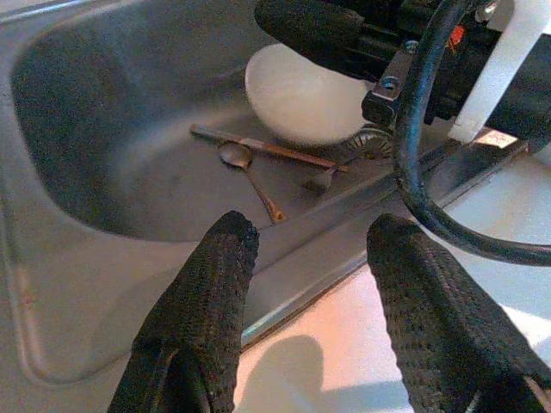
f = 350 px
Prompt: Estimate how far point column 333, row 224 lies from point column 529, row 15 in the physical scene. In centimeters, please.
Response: 10

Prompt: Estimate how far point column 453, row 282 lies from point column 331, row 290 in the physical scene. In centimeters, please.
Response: 8

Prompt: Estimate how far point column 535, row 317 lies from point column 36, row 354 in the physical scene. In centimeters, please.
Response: 19

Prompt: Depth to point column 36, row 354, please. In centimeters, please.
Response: 12

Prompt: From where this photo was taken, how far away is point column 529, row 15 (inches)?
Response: 4

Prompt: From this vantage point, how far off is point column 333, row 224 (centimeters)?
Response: 16

